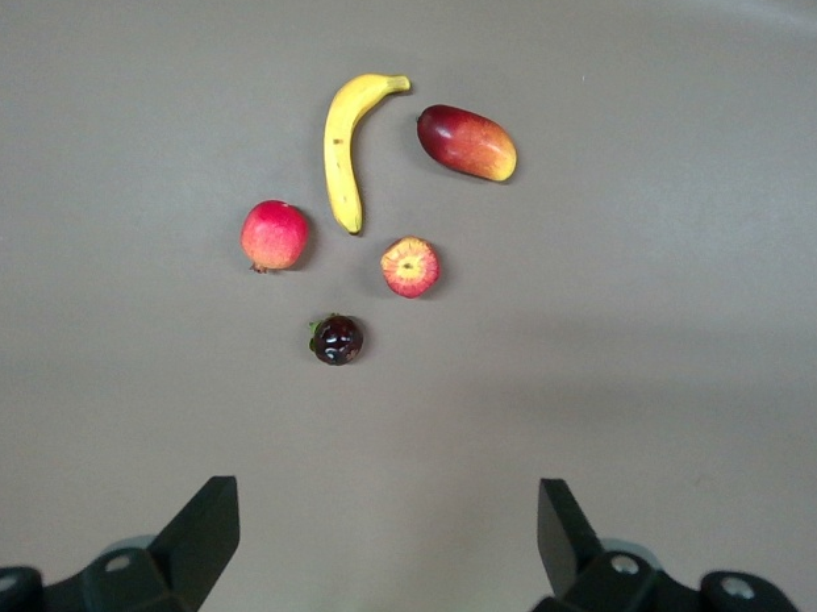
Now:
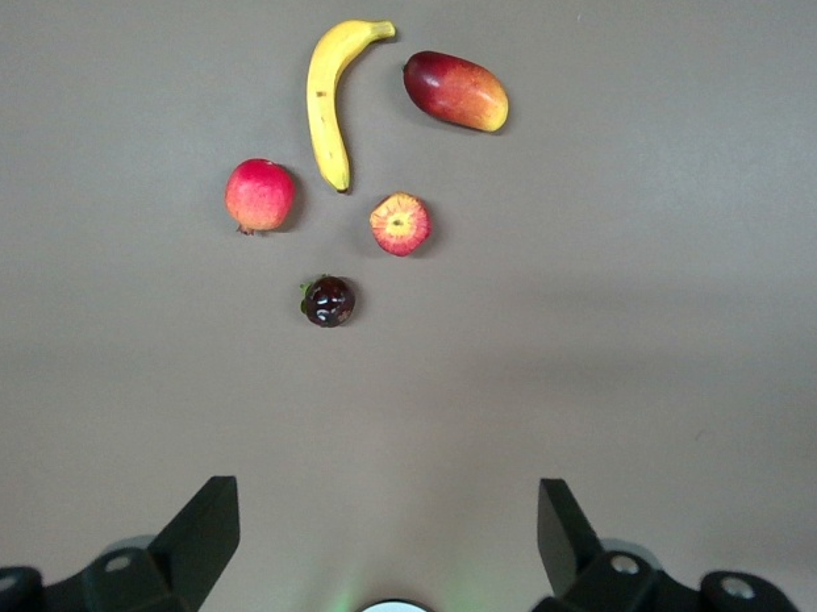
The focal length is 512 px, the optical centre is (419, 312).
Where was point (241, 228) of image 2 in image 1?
[254, 266]
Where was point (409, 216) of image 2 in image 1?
[419, 260]
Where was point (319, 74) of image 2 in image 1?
[336, 123]
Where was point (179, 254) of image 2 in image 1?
[192, 290]
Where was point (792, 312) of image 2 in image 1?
[788, 361]
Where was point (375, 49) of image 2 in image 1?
[390, 101]
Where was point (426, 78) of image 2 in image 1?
[439, 130]
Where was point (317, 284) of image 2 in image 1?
[327, 323]
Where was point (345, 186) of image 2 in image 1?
[357, 228]
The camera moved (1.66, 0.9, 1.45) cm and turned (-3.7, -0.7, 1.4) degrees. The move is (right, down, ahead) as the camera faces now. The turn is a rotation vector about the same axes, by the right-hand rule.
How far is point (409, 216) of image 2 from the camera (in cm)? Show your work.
In image 1: (419, 260)
Lens distortion: small
With the camera's turn undone = (419, 260) rotated by (3.7, 0.7, -1.4) degrees = (424, 226)
Parallax in x = 424 - 409 = 15 px
Pixels from centre = 424 - 419 = 5 px
Depth = (focal length · move right - pixels from centre · move ahead) / parallax = (512 · 1.66 - 5 · 1.45) / 15 = (849.92 - 7.25) / 15 = 842.67 / 15 = 56.2 cm
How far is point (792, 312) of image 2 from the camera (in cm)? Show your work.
In image 1: (788, 361)
Lens distortion: small
With the camera's turn undone = (788, 361) rotated by (3.7, 0.7, -1.4) degrees = (797, 319)
Parallax in y = 319 - 312 = 7 px, too small to triangulate
Estimated depth ≈ 62.0 cm
